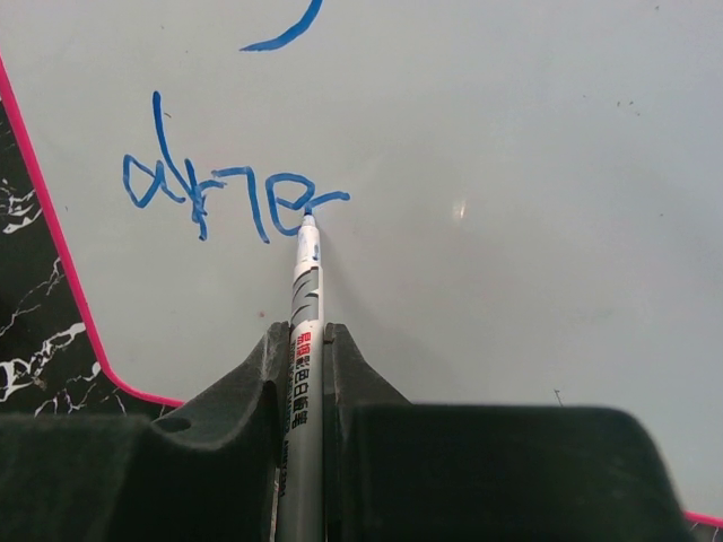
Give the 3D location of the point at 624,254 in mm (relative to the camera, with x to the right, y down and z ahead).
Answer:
(92, -6, 176)

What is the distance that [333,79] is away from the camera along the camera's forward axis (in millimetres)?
160

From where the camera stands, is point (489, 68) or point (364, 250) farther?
point (364, 250)

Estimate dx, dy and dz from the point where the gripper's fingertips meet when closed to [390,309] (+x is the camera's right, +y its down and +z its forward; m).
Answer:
(0.028, -0.003, 0.061)

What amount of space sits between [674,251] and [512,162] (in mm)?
64

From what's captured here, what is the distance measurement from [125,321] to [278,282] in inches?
3.67

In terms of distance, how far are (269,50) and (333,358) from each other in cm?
10.7

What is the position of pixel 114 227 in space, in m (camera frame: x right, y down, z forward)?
(-0.110, -0.019, 0.212)

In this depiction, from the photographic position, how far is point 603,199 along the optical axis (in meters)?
0.166

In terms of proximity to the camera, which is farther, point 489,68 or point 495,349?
point 495,349

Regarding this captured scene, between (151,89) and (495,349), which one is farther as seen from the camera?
(495,349)

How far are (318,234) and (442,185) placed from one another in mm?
48

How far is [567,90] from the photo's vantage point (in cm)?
14.9

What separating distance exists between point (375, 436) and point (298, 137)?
0.510 ft

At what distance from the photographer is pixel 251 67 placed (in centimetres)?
16.4

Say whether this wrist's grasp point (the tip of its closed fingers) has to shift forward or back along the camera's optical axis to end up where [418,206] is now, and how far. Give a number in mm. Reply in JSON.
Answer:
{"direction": "forward", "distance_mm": 32}

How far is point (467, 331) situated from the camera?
207mm

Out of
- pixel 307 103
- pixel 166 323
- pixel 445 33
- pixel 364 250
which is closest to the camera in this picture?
pixel 445 33

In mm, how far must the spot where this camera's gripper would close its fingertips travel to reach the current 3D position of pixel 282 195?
65

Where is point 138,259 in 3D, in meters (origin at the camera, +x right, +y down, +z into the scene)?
(-0.104, -0.006, 0.222)

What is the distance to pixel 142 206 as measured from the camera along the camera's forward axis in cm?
20.3

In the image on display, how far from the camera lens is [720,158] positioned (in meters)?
0.153

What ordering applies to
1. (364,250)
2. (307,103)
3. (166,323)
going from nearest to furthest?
(307,103) < (364,250) < (166,323)

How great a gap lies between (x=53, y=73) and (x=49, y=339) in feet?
0.705

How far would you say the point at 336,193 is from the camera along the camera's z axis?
184 mm

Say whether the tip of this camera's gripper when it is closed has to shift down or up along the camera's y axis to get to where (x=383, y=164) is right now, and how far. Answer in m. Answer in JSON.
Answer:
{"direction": "up", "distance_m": 0.057}

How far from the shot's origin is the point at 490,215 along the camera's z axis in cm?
17.7
